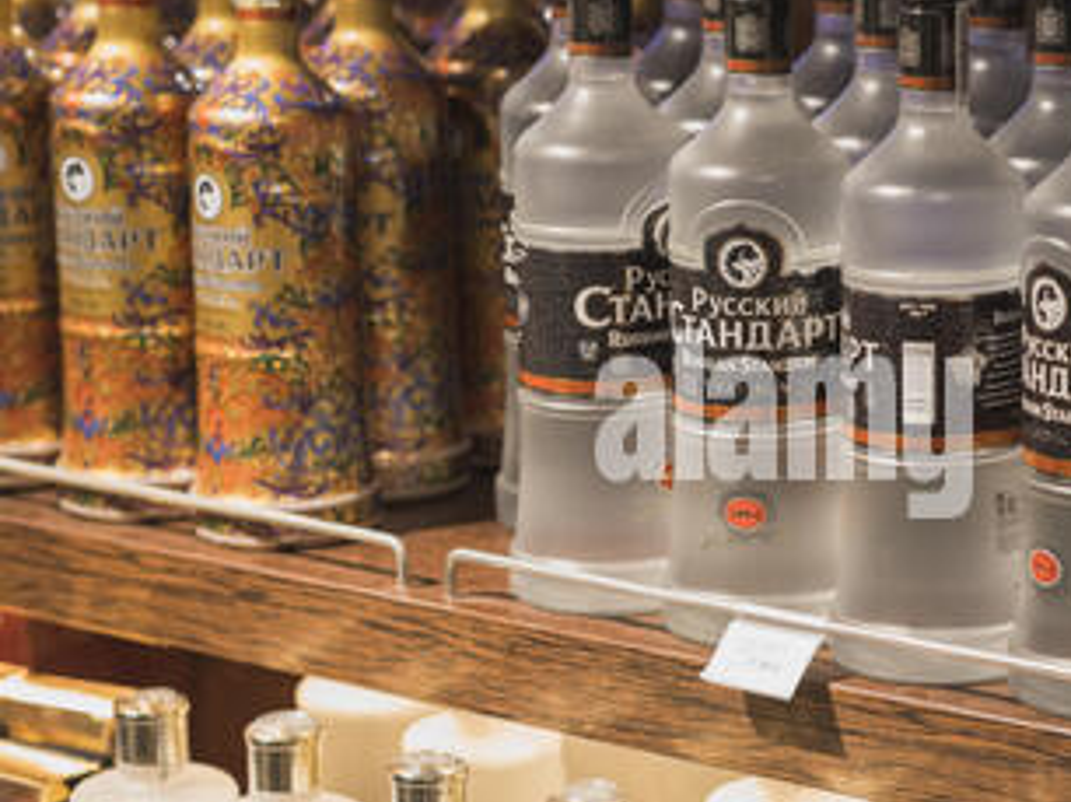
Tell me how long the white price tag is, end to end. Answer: 0.05 m
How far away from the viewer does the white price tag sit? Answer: 1.60 m
